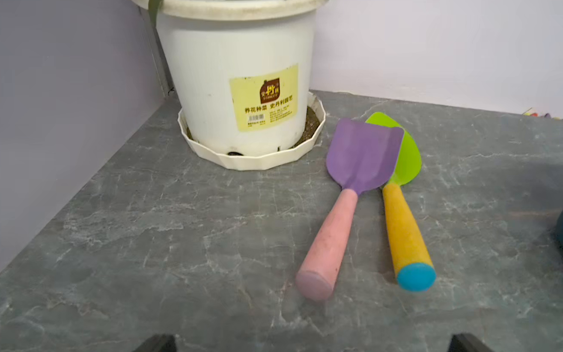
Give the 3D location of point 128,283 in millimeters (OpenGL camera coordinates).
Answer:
(-111, -74, -218)

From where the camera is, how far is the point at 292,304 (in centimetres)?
20.2

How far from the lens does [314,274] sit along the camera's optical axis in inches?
7.22

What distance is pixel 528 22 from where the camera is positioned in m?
0.349

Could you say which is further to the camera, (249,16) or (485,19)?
(485,19)

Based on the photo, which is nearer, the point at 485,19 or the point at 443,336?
the point at 443,336

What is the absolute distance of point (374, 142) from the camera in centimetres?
30.2

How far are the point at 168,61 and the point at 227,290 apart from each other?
194 millimetres

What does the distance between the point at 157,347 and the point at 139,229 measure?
17.7 cm

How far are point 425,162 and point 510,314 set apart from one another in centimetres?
16.0

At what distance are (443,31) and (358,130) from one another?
0.193m

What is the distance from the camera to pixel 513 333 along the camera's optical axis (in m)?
0.181

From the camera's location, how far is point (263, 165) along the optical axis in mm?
298

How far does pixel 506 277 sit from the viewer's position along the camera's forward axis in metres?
0.210

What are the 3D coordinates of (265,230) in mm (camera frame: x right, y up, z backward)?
(-13, -44, -249)

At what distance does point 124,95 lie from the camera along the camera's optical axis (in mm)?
369

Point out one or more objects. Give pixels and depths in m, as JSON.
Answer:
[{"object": "toy shovels", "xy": [364, 154], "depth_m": 0.296}]
